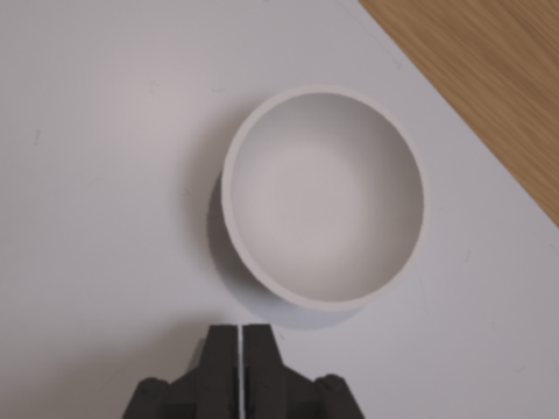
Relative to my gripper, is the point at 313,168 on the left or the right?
right
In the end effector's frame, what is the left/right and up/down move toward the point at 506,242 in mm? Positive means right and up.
120, 18
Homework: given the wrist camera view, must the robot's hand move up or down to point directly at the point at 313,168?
up
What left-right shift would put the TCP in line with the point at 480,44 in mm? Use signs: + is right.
115
